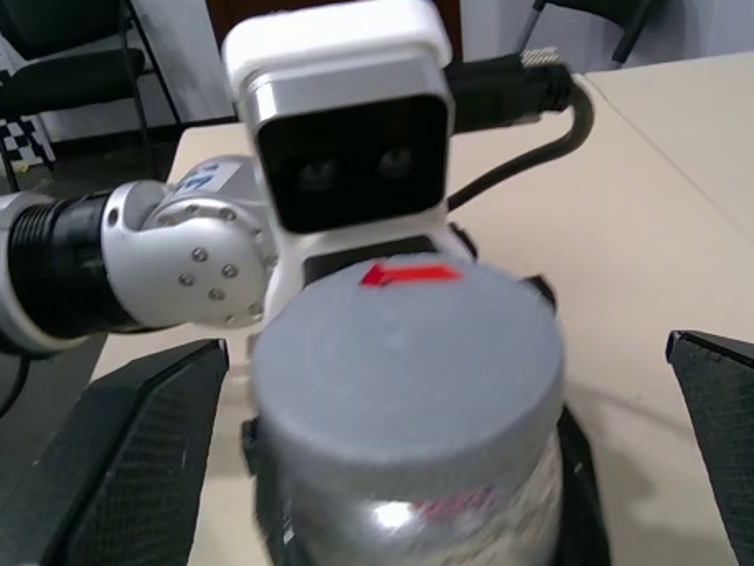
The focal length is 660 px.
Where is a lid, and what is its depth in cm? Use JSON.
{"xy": [408, 382], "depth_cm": 8.7}
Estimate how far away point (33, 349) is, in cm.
25.9
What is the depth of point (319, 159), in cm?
13.8
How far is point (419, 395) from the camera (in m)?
0.084
